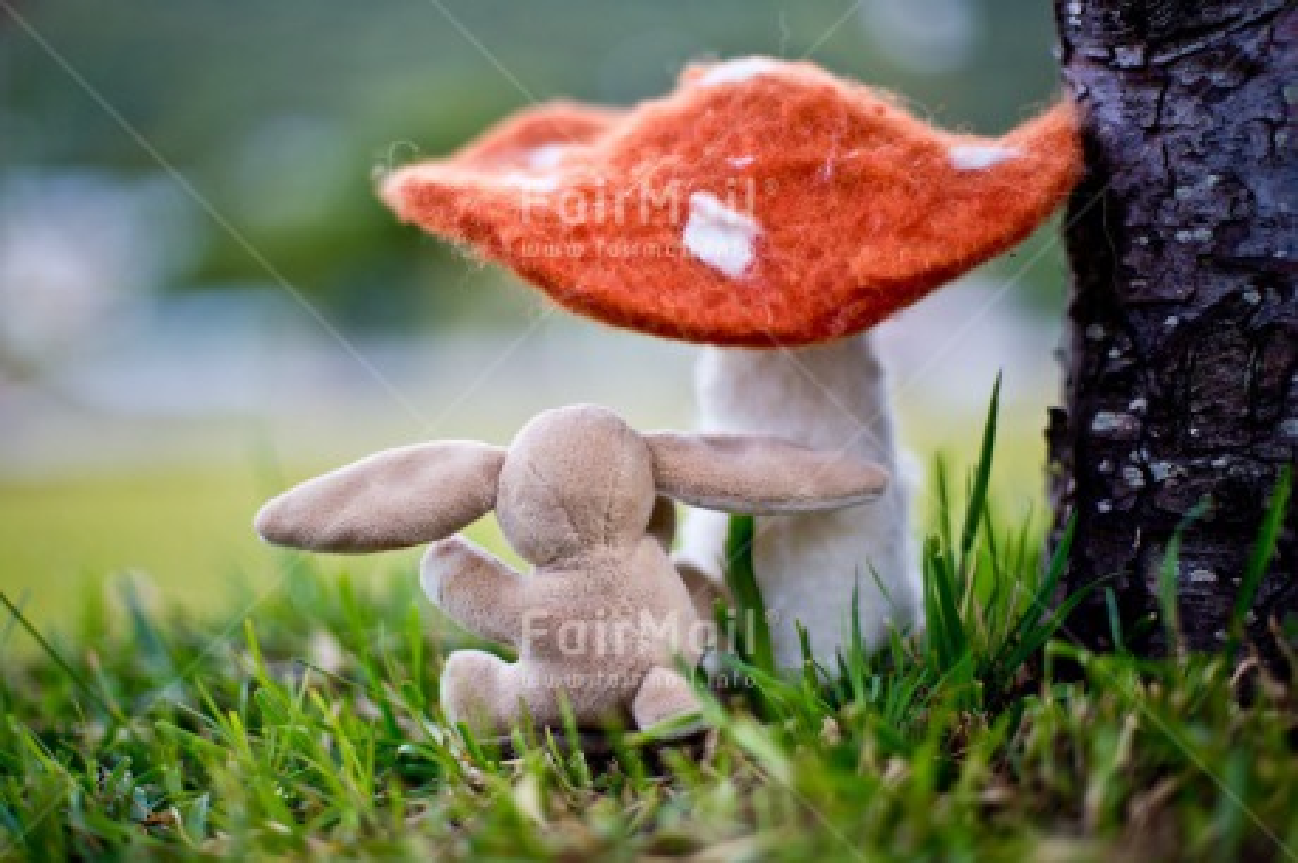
Question: Could you estimate how far the mushroom near (x=760, y=272) is from the camera?
Answer: roughly 22.1 inches

Question: I'd like the distance from the camera to the white mushroom stem near (x=819, y=540).
Answer: roughly 24.5 inches

Question: Work out how far the plush bunny near (x=568, y=542) is from the camera's viewpoint.
Answer: roughly 22.0 inches

Question: How far are the mushroom near (x=760, y=272) and the spot at (x=1200, y=413) from each other?
Answer: roughly 5.0 inches

Question: depth of the spot at (x=568, y=573)
Answer: roughly 22.1 inches

Question: In this image, is the spot at (x=1200, y=413) over 40 inches away from the camera? Answer yes or no.
Answer: no

Question: Estimate depth: the spot at (x=1005, y=681).
Answer: roughly 22.4 inches

